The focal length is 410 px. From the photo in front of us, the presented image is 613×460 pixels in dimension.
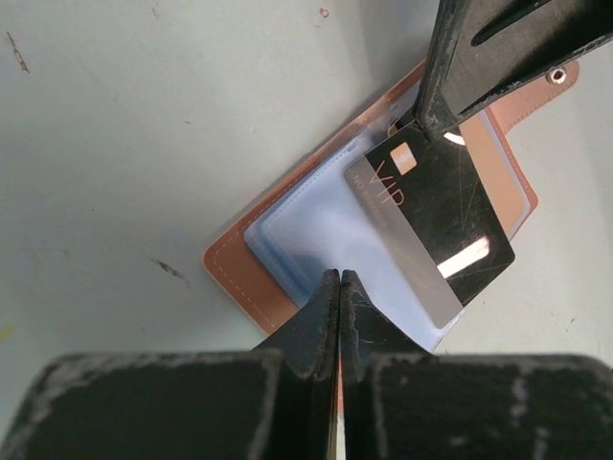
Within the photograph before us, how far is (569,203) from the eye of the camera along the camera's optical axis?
0.252m

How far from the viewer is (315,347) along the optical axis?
8.1 cm

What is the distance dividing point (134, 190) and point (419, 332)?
0.123 meters

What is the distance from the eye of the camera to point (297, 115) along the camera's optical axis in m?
0.158

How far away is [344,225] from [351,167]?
23 mm

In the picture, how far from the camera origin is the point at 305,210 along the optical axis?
15.1cm

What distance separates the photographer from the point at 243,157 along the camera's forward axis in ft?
0.482

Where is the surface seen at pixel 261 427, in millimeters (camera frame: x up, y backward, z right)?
(-15, -31, -3)

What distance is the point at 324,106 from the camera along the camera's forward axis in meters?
0.164

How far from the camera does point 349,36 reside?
171 mm

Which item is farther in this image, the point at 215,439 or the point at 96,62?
the point at 96,62

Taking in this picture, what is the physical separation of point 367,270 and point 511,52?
0.098 meters

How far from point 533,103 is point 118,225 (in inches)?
9.13

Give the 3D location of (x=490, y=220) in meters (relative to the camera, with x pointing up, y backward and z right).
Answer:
(0.004, -0.182, 0.085)

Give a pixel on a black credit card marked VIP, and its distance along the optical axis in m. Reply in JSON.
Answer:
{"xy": [444, 216], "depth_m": 0.174}

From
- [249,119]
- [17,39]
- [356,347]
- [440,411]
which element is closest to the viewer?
[440,411]

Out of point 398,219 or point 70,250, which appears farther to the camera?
point 398,219

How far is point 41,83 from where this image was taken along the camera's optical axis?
0.393ft
